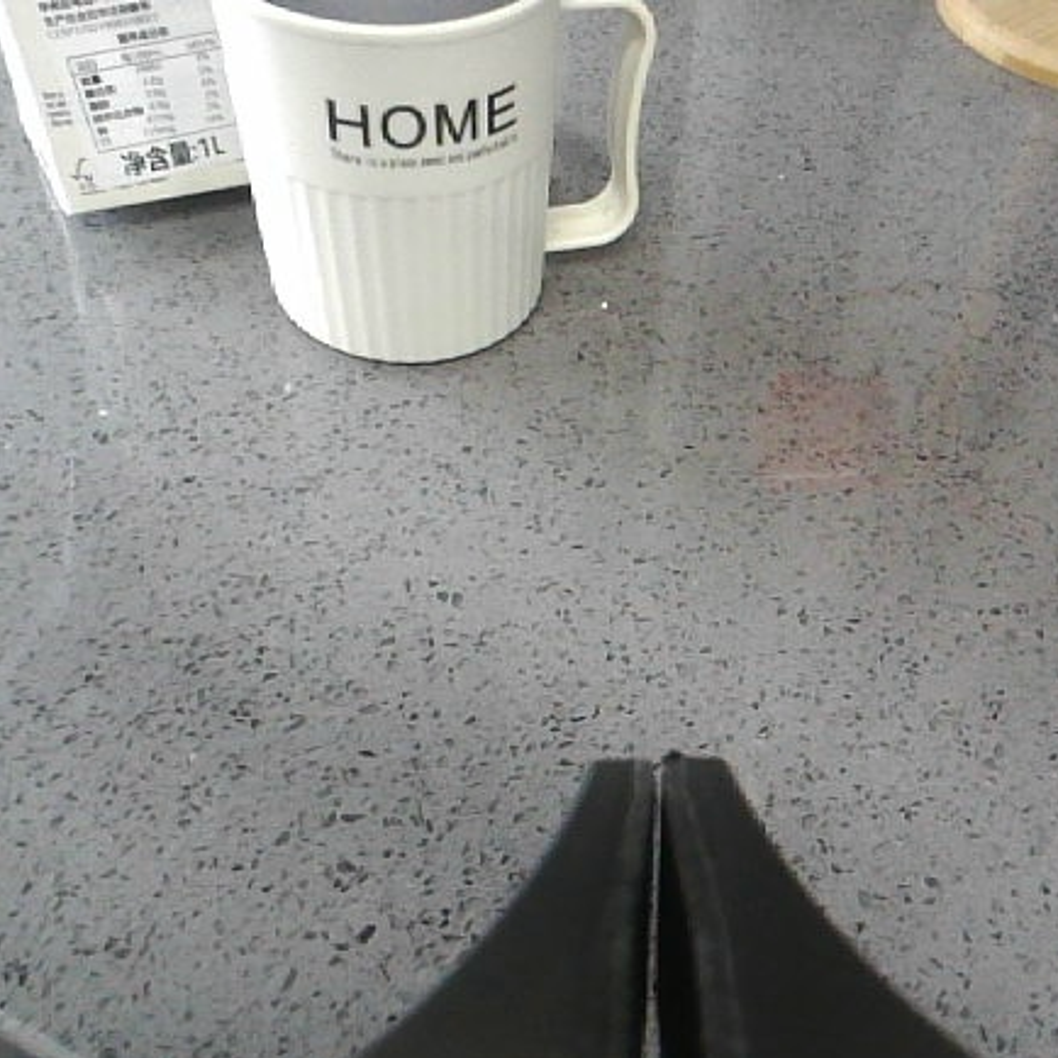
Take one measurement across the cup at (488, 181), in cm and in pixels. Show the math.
Actual size ≈ 11.2 cm
Endpoints: (249, 181), (637, 181)
Size in pixels = 637 - 249 = 388 px
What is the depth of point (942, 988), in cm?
23.1
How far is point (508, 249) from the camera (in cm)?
31.9
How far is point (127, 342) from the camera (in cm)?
32.2
